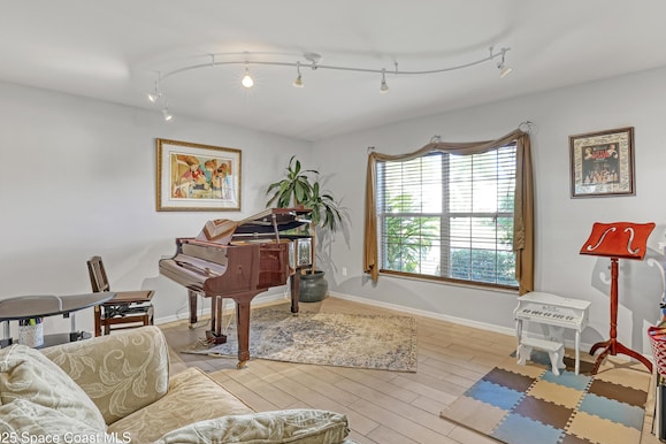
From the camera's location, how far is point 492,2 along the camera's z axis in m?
2.05

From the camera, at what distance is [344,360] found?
3.21 meters

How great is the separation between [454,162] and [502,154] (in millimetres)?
548

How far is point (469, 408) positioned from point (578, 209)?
2178mm

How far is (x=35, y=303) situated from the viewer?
2.61m

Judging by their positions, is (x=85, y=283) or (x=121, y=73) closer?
(x=121, y=73)

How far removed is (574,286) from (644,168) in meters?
1.20

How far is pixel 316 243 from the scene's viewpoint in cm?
582

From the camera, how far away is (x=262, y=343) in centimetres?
364

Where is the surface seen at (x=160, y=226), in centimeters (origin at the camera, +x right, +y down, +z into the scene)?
(-205, 4, 433)

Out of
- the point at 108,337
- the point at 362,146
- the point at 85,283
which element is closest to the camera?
the point at 108,337

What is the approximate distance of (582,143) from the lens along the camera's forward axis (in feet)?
10.8

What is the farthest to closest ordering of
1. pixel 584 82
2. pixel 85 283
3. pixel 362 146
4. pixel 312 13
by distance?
pixel 362 146, pixel 85 283, pixel 584 82, pixel 312 13

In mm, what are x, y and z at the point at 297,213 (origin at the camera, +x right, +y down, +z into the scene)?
(-344, -86, 3504)

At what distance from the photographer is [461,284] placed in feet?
13.7

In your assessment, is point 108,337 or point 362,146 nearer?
point 108,337

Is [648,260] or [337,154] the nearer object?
[648,260]

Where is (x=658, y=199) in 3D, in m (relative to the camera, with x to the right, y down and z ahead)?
(2.73, -0.19, 2.94)

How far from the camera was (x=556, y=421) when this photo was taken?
7.38ft

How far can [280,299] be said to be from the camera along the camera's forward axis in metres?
5.52

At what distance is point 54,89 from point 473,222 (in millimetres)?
4568

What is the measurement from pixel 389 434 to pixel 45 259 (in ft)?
11.7

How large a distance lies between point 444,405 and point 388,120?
11.1 ft
